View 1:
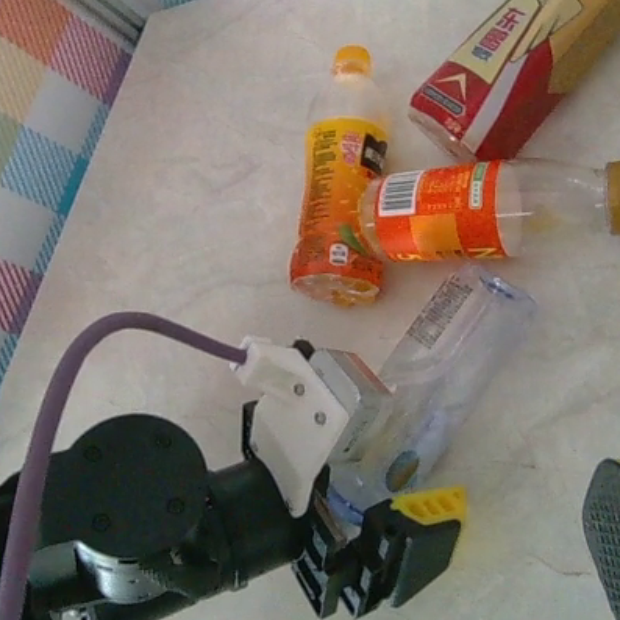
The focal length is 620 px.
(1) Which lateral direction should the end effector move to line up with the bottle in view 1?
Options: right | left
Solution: right
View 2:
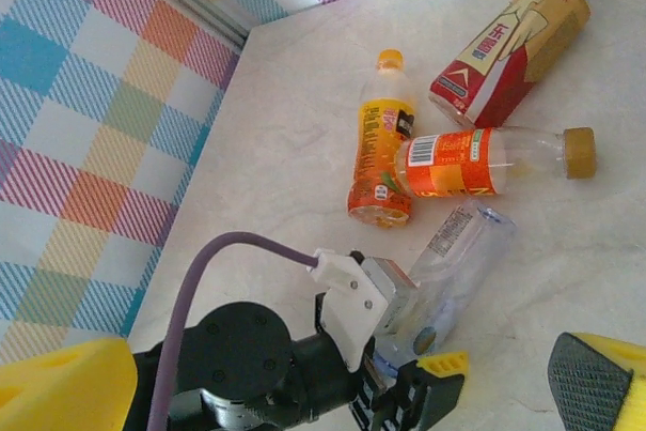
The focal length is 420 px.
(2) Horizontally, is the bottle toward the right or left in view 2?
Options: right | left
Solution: right
